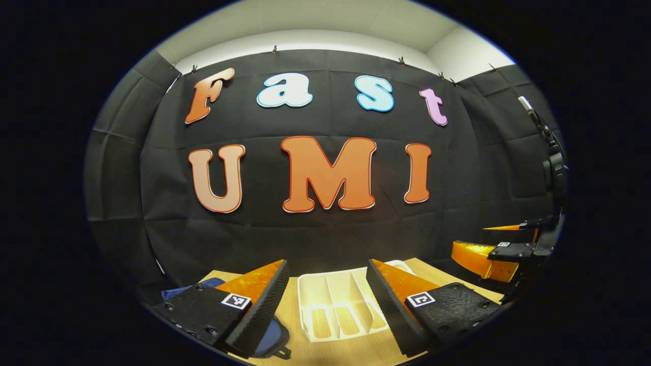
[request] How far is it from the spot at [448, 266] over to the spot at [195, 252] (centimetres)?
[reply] 160
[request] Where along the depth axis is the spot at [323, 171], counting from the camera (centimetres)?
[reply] 61
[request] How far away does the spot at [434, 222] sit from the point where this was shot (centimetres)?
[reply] 73
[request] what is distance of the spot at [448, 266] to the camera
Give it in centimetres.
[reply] 78
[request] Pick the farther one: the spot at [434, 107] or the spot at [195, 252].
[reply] spot at [434, 107]
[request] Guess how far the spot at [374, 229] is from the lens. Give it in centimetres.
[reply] 68
